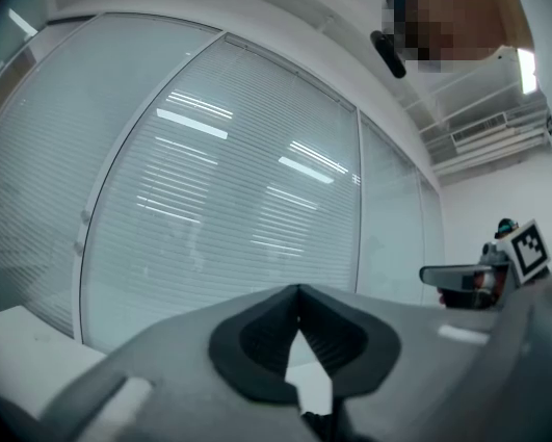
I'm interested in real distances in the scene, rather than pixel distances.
The spot at <325, 82> and the spot at <231, 138> sit about 109.0 cm from each other.
Measured from the camera, the spot at <251, 224> is 60.5 cm away.
Measured point to point, the spot at <251, 237> and the spot at <202, 316> are 53.1 cm apart.
The camera is separated from the spot at <202, 316> by 7.0 cm.
